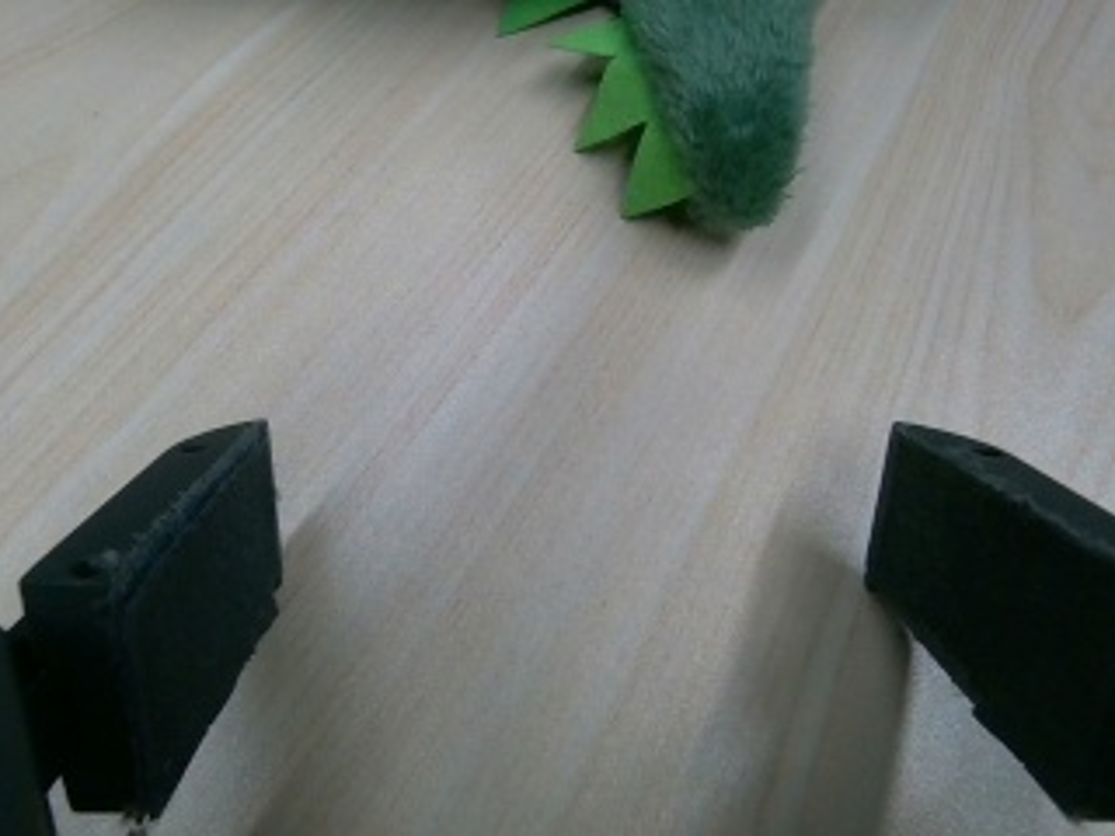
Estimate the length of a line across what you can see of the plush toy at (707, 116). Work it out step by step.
Actual size: about 3.8 cm
Edges: (590, 116), (803, 116)
Apparent size = 803 - 590 = 213 px
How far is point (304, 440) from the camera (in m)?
0.113
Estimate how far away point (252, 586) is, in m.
0.081
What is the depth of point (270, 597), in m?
0.092
